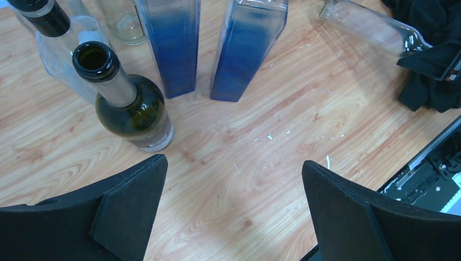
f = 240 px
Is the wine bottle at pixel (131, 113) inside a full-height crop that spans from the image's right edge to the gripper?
no
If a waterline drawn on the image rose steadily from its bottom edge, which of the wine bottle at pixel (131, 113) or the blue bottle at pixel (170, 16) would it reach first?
the wine bottle
